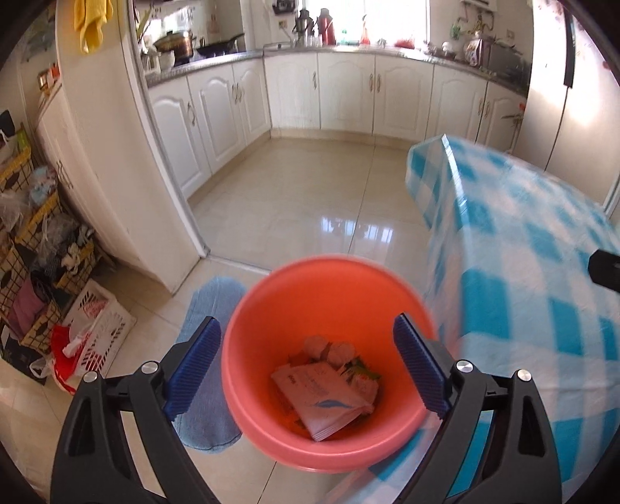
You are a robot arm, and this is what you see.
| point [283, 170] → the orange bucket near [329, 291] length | 1309mm |
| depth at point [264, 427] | 161mm |
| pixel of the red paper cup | no red paper cup in view |
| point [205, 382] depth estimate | 226mm |
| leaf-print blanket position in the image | leaf-print blanket not found |
